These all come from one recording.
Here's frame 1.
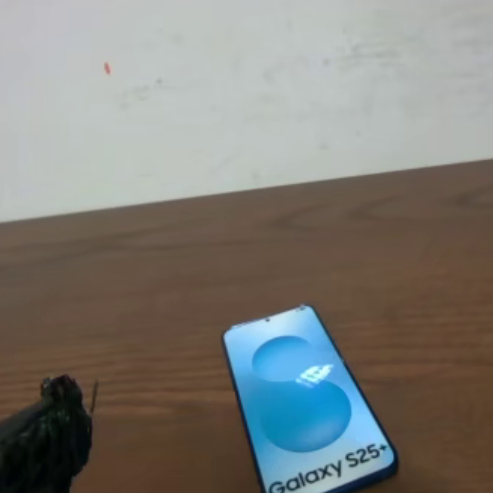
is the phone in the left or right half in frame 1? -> Right.
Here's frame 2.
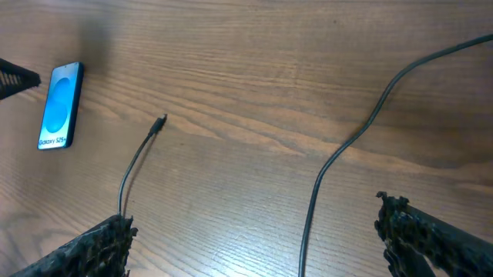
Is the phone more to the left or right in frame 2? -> Left.
